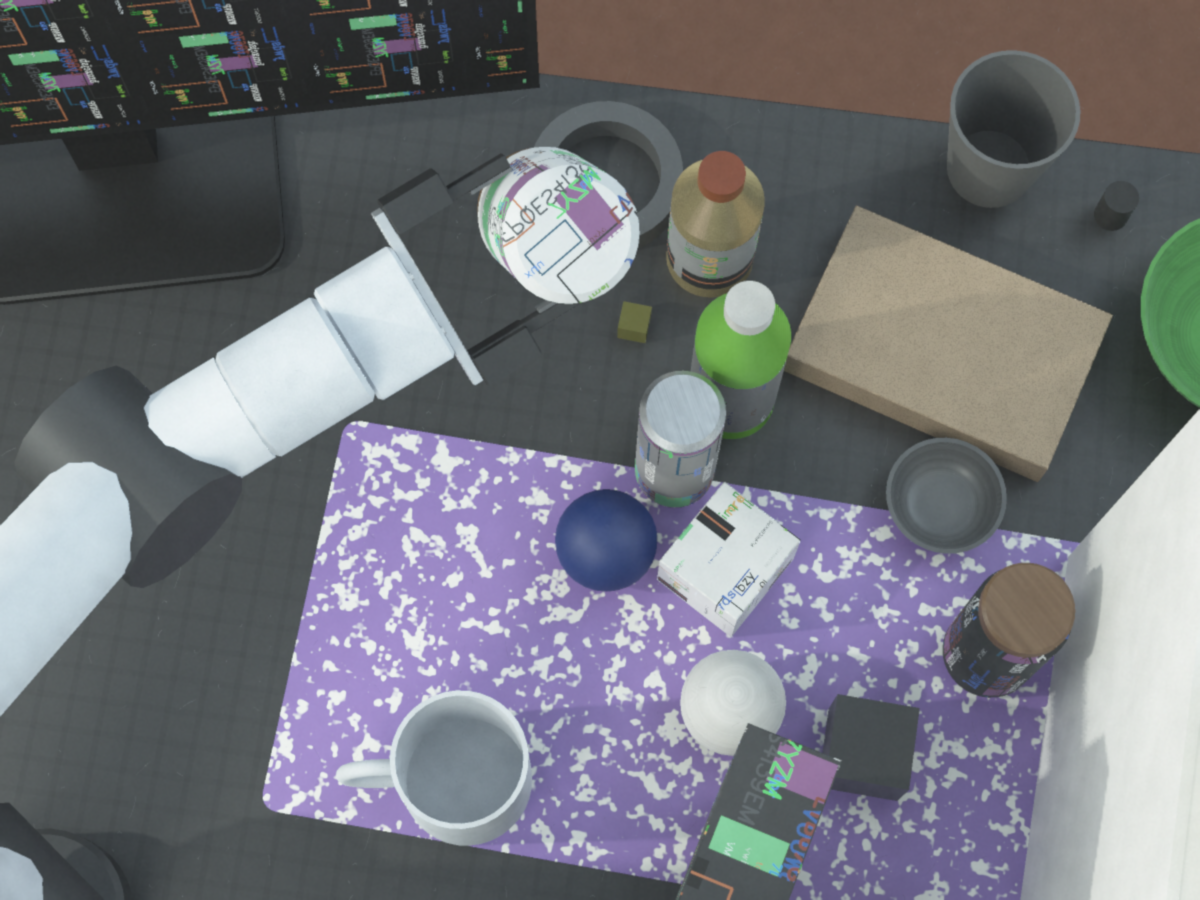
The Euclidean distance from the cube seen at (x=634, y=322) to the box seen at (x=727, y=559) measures 0.6 feet.
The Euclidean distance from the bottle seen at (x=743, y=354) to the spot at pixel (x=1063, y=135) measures 1.0 feet.
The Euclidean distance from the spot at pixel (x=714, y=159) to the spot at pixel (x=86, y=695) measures 1.7 feet.
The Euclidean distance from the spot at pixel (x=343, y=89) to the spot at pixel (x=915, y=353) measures 1.4 feet.
